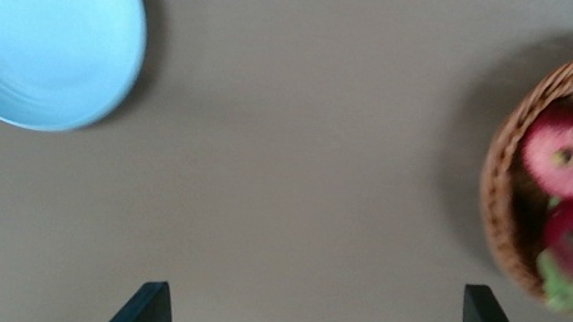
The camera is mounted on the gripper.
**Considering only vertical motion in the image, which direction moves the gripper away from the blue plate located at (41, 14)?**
Down

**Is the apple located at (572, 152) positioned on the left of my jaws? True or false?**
False

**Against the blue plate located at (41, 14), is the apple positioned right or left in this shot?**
Right

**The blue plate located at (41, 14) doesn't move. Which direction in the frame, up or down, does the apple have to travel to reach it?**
Up

